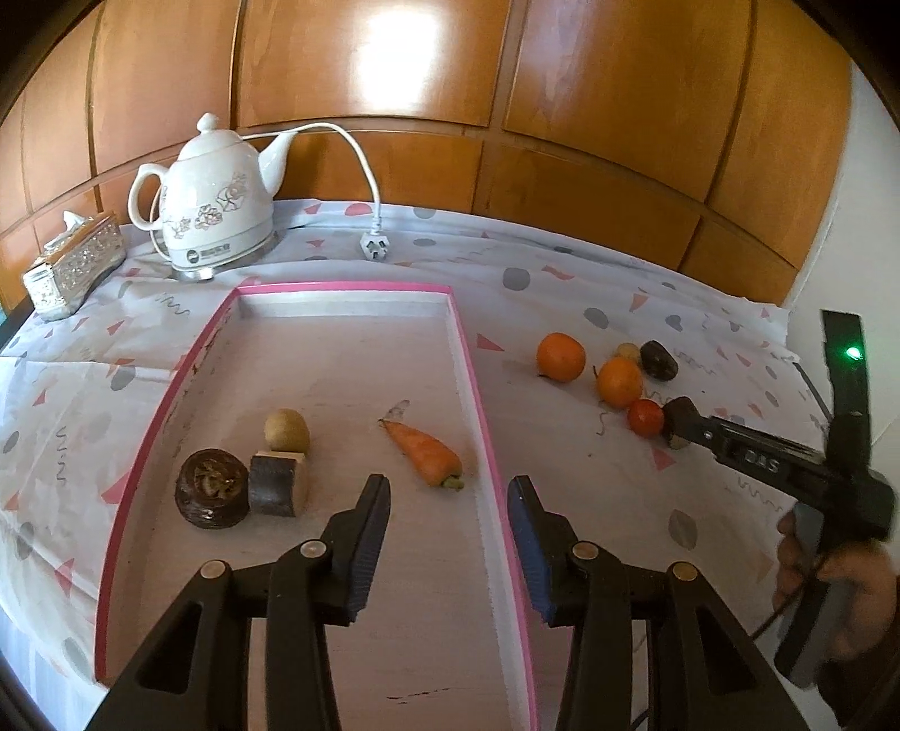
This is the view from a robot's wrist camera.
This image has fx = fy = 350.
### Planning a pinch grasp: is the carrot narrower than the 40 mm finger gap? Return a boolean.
true

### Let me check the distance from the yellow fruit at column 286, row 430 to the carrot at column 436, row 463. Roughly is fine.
80 mm

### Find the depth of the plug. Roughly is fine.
356 mm

